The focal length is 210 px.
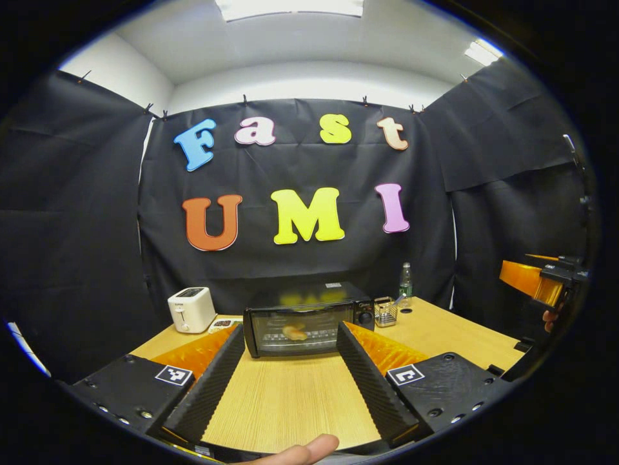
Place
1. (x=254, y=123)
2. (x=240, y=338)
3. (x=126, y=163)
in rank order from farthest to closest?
(x=254, y=123) → (x=126, y=163) → (x=240, y=338)

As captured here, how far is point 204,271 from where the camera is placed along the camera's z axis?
0.834 meters

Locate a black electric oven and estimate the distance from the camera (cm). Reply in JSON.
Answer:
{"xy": [306, 320], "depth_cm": 45.1}

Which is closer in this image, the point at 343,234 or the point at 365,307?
the point at 365,307

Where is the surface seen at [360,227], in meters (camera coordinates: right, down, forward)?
(0.243, -0.027, 0.955)

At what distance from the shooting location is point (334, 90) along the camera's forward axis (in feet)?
3.613

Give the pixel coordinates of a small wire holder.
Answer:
(385, 312)

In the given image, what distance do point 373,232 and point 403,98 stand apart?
1.207 meters

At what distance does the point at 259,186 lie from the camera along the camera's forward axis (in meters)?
0.938

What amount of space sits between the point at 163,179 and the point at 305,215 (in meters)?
0.763

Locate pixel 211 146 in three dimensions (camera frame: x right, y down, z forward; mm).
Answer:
(-505, -519, 912)

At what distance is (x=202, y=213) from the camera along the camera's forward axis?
859mm

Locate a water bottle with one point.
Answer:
[405, 284]

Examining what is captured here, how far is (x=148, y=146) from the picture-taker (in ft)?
2.595

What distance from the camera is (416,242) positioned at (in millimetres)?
962

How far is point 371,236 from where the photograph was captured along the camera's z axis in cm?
94.6

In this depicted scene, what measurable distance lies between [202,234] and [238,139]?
593mm

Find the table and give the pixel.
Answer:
[284, 400]

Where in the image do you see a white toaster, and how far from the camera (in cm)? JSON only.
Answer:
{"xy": [191, 309], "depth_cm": 53.5}

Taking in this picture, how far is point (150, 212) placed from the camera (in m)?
0.786

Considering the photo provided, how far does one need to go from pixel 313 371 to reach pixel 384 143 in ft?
4.020

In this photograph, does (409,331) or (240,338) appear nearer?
(240,338)
